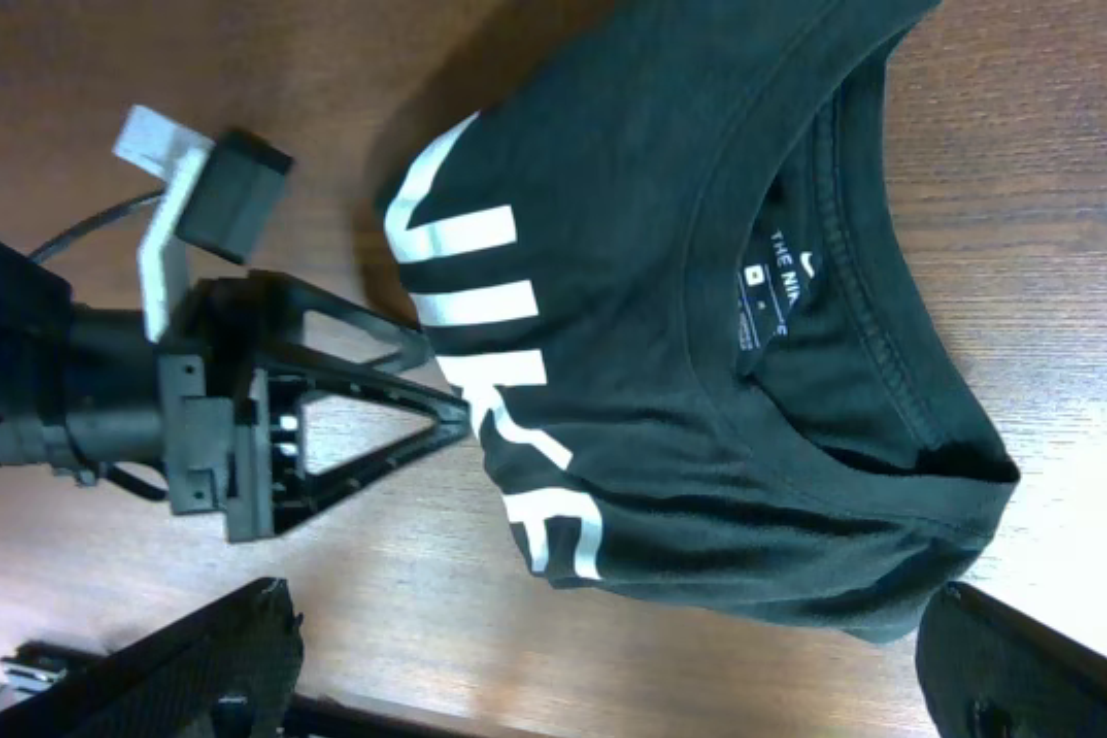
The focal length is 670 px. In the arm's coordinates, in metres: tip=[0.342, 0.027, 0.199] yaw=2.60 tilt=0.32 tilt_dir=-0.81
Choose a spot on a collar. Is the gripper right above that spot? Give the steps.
Collar: at (782, 310)
Spot straight below the gripper: (753, 309)
Offset right in the picture ≈ 0.010 m
Offset up in the picture ≈ 0.000 m
Picture right, in the arm's axes = (cos(yaw), sin(yaw)) = (cos(2.60), sin(2.60)) = (-0.857, 0.516)
Picture up, in the arm's axes = (-sin(yaw), cos(yaw)) = (-0.516, -0.857)
Move = offset right × picture right + offset up × picture up = 0.010 × (-0.857, 0.516) + 0.000 × (-0.516, -0.857) = (-0.009, 0.005) m
Goal = tip + move = (0.342, 0.027) + (-0.009, 0.005) = (0.333, 0.032) m
Distance to move = √((-0.009)² + 0.005²) = 0.010 m
Lined up (within 0.02 m)? 0.010 < 0.02, so yes
